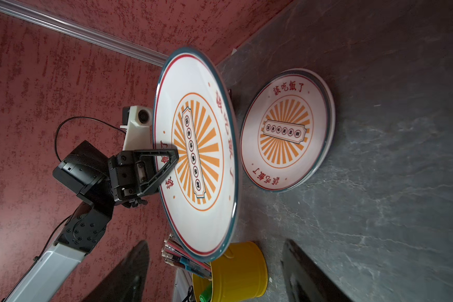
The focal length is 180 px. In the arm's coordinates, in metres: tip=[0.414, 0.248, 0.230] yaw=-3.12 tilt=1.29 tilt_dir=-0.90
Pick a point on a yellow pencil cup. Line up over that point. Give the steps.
Yellow pencil cup: at (239, 269)
Spot straight below the gripper: (395, 239)
Offset right in the picture ≈ -0.198 m
Offset up in the picture ≈ -0.049 m
Picture right, in the arm's axes = (cos(yaw), sin(yaw)) = (cos(-3.12), sin(-3.12)) = (-1.000, -0.022)
Picture up, in the arm's axes = (-sin(yaw), cos(yaw)) = (0.022, -1.000)
Move = offset right × picture right + offset up × picture up = -0.198 × (-1.000, -0.022) + (-0.049) × (0.022, -1.000) = (0.197, 0.053) m
Target = tip + move = (0.414, 0.248) + (0.197, 0.053) = (0.611, 0.301) m
Length of the move = √(0.197² + 0.053²) = 0.204 m
Lined up already (within 0.02 m)? 0.204 ≥ 0.02, so no
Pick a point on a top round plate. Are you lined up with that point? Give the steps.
Top round plate: at (194, 116)
Spot straight below the gripper: (395, 239)
Offset right in the picture ≈ -0.060 m
Offset up in the picture ≈ 0.119 m
Picture right, in the arm's axes = (cos(yaw), sin(yaw)) = (cos(-3.12), sin(-3.12)) = (-1.000, -0.022)
Picture up, in the arm's axes = (-sin(yaw), cos(yaw)) = (0.022, -1.000)
Move = offset right × picture right + offset up × picture up = -0.060 × (-1.000, -0.022) + 0.119 × (0.022, -1.000) = (0.063, -0.118) m
Target = tip + move = (0.414, 0.248) + (0.063, -0.118) = (0.477, 0.130) m
Length of the move = √(0.063² + (-0.118)²) = 0.134 m
Lined up (within 0.02 m)? 0.134 ≥ 0.02, so no
